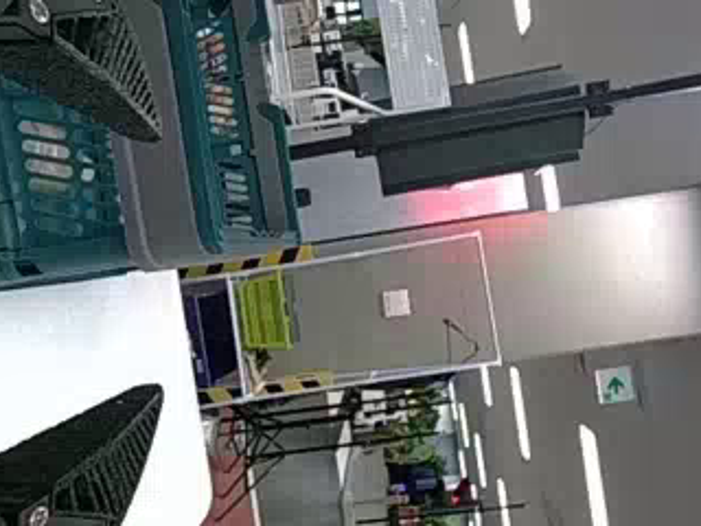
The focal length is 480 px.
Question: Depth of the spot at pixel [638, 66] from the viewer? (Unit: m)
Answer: 2.748 metres

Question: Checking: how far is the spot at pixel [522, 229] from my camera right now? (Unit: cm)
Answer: 228.3 centimetres

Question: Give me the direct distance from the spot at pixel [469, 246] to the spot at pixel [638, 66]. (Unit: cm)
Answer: 160.6 centimetres

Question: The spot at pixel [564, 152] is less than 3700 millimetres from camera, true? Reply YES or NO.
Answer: YES

